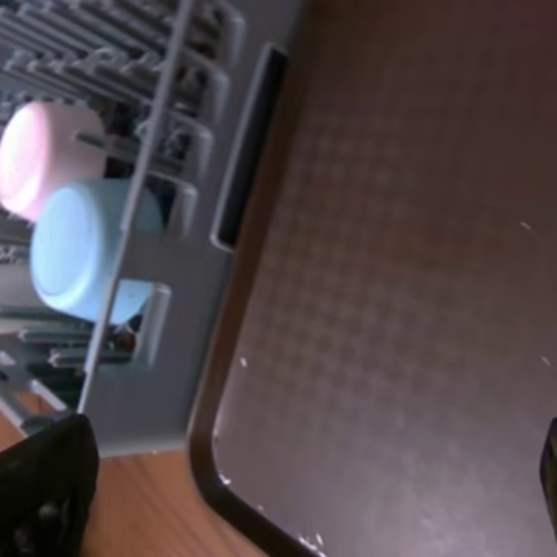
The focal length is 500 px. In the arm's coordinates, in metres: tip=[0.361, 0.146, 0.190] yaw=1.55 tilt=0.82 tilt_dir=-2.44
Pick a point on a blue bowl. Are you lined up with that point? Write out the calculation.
Blue bowl: at (78, 226)
Where the gripper would land, going straight down: (540, 395)
Error right in the image ≈ -0.276 m
Error up in the image ≈ 0.106 m
Image right, in the arm's axes = (cos(yaw), sin(yaw)) = (cos(1.55), sin(1.55)) = (0.021, 1.000)
Image up, in the arm's axes = (-sin(yaw), cos(yaw)) = (-1.000, 0.021)
Move = error right × image right + error up × image up = -0.276 × (0.021, 1.000) + 0.106 × (-1.000, 0.021) = (-0.112, -0.274) m
Goal = tip + move = (0.361, 0.146) + (-0.112, -0.274) = (0.249, -0.128) m
Distance to move = √((-0.112)² + (-0.274)²) = 0.296 m
Lined up (within 0.02 m)? 0.296 ≥ 0.02, so no
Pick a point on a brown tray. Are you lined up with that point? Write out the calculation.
Brown tray: at (528, 170)
Where the gripper would land, going straight down: (540, 395)
Error right in the image ≈ 0.002 m
Error up in the image ≈ 0.117 m
Image right, in the arm's axes = (cos(yaw), sin(yaw)) = (cos(1.55), sin(1.55)) = (0.021, 1.000)
Image up, in the arm's axes = (-sin(yaw), cos(yaw)) = (-1.000, 0.021)
Move = error right × image right + error up × image up = 0.002 × (0.021, 1.000) + 0.117 × (-1.000, 0.021) = (-0.117, 0.004) m
Goal = tip + move = (0.361, 0.146) + (-0.117, 0.004) = (0.244, 0.150) m
Distance to move = √((-0.117)² + 0.004²) = 0.117 m
Lined up (within 0.02 m)? 0.117 ≥ 0.02, so no
